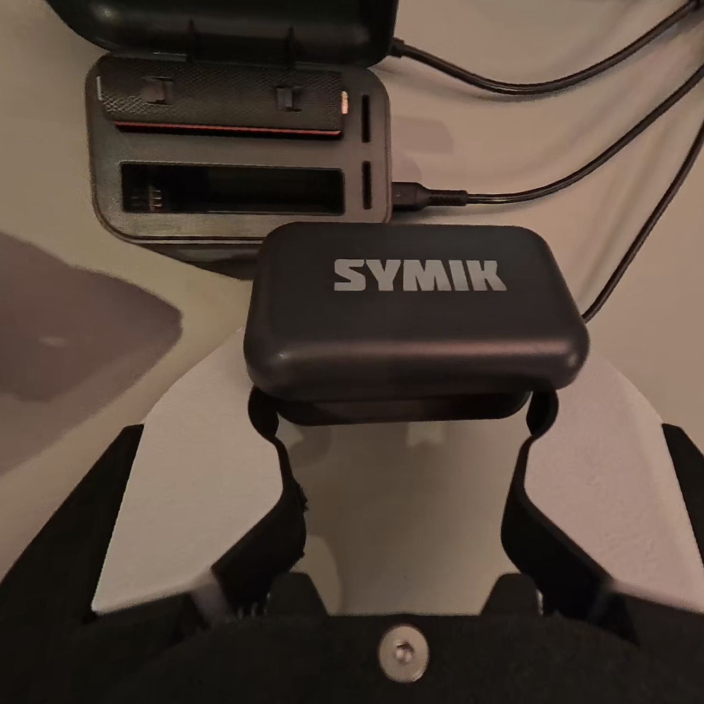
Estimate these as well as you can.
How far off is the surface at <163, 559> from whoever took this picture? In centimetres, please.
6.7 cm.
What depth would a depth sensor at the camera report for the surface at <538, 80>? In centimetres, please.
16.3 cm.
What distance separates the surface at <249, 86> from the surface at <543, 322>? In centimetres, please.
9.0 cm.
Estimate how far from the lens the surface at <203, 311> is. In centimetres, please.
16.8 cm.
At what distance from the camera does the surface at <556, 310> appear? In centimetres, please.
8.8 cm.
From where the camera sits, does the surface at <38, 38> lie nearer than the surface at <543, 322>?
Nope.
